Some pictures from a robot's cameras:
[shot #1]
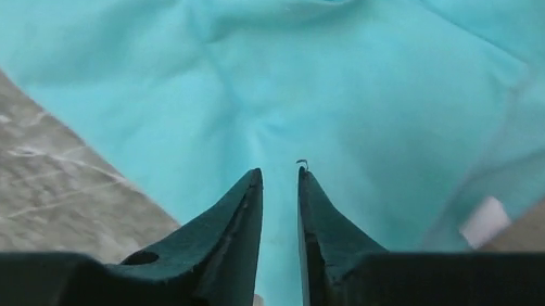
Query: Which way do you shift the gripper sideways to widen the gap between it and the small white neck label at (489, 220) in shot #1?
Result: left
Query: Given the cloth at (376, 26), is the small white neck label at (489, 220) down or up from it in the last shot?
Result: down
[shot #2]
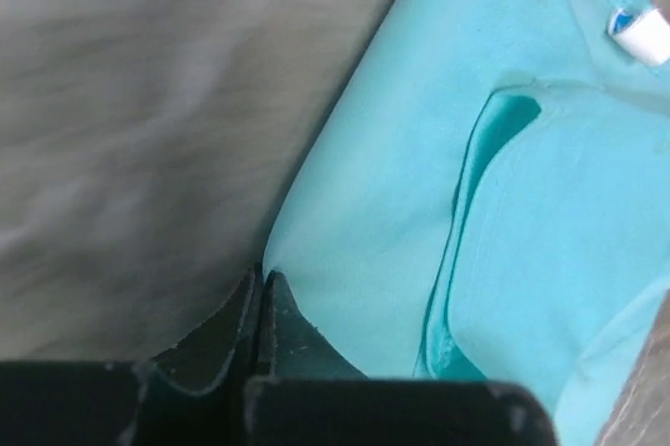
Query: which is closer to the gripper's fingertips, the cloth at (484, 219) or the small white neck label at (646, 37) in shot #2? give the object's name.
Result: cloth
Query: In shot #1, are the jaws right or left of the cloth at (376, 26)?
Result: left
